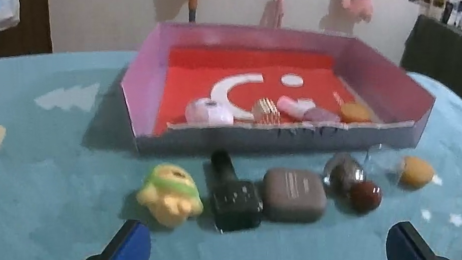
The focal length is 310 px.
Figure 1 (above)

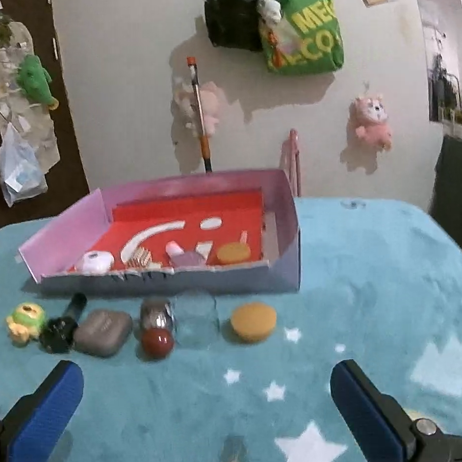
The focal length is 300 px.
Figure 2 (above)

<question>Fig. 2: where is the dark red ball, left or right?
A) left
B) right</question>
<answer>A</answer>
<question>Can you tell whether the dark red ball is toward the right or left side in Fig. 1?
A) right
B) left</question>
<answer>A</answer>
